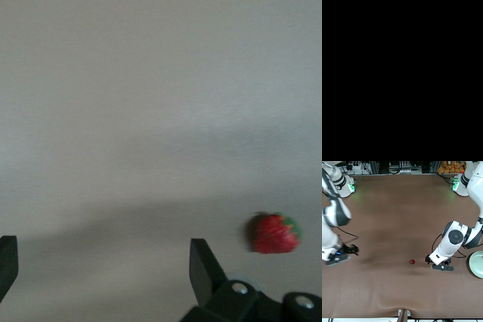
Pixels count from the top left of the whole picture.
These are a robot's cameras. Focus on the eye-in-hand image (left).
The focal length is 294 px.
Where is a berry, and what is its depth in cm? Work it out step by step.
Position in the image: (273, 232)
Edge pixels: (277, 213), (277, 252)
Size in the image = 252 - 213 = 39 px
True size ≈ 3.2 cm
Distance = focal length · true size / size in the image = 294 · 3.2 / 39 = 24.1 cm
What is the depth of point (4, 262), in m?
0.134
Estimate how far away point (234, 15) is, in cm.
26.0
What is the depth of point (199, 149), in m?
0.254
